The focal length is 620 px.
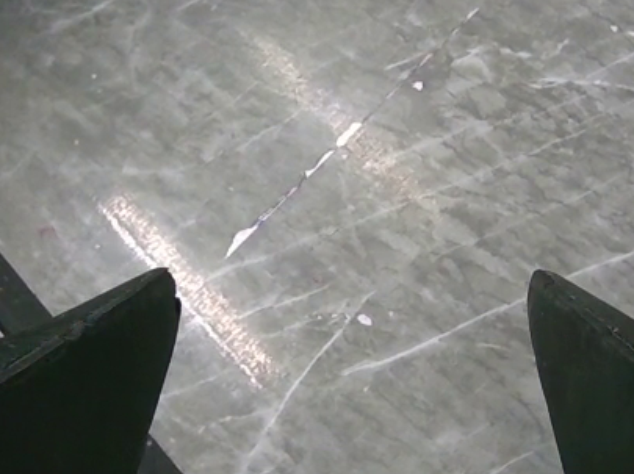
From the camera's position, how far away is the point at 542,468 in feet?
1.057

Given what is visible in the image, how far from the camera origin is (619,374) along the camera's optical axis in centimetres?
9.1

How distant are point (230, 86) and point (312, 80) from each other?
0.052 m

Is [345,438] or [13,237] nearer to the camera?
[345,438]

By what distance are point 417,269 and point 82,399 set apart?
26.0 cm

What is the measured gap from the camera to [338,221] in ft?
1.186

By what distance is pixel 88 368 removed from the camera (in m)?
0.110

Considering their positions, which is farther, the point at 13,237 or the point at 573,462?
the point at 13,237

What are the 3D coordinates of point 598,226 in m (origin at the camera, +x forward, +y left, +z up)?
(0.333, -0.158, 0.006)

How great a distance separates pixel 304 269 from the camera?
36.1 centimetres

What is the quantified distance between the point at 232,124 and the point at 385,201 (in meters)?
0.107

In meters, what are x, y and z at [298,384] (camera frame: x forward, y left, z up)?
(0.353, 0.010, -0.083)

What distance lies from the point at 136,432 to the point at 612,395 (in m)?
0.092

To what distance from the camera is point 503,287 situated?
0.339m

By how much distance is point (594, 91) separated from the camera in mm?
343

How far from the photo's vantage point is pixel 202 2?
39.9cm

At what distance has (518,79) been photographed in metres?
0.353

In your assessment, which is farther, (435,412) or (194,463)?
(194,463)

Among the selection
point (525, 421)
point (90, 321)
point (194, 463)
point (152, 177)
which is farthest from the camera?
point (152, 177)

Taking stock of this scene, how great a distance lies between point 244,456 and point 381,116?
210 mm

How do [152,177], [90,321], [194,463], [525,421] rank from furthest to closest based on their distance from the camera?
[152,177]
[194,463]
[525,421]
[90,321]

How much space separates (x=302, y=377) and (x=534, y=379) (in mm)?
128

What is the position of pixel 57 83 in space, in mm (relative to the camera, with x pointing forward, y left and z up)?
(410, 168, 100)
